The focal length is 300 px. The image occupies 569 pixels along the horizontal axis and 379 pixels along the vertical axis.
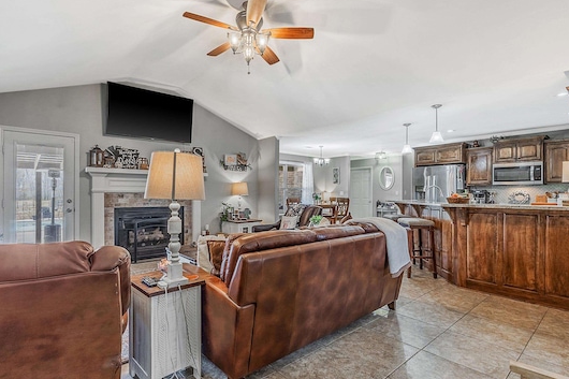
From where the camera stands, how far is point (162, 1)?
103 inches

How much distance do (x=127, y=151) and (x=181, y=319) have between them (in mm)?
4022

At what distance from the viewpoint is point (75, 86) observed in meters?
4.50

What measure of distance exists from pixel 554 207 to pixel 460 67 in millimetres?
1708

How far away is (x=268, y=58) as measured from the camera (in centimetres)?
305

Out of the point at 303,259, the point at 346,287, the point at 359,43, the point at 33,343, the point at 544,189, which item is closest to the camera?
the point at 33,343

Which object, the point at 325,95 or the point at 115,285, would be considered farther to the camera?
the point at 325,95

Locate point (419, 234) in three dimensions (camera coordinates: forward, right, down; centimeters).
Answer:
(463, 201, 68)

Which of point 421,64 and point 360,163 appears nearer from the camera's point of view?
point 421,64

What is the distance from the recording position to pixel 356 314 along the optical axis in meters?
2.50

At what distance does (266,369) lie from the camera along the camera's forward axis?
1977 mm

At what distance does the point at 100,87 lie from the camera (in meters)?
4.73

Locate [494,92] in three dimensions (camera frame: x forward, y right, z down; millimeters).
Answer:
(3947, 2623, -1208)

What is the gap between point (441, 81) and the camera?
145 inches

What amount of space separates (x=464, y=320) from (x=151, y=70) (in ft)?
16.0

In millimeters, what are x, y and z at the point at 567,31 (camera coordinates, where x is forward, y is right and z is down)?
(2676, 2366, -1321)

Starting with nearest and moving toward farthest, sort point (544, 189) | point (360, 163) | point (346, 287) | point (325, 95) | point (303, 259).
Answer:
point (303, 259) < point (346, 287) < point (325, 95) < point (544, 189) < point (360, 163)

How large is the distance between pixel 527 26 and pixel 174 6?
3.06 meters

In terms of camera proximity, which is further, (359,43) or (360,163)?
(360,163)

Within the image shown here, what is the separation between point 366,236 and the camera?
2413 mm

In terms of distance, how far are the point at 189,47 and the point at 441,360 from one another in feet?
13.1

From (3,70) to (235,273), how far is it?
3.56 m

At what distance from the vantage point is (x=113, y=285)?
1.28 meters
